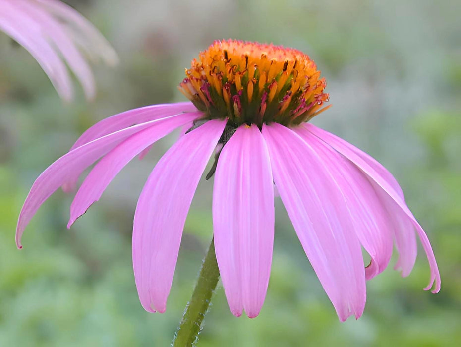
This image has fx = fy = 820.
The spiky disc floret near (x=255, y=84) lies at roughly 19 cm from the camera.
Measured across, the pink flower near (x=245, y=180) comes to 7 cm.
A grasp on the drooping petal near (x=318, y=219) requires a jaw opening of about 1 cm.
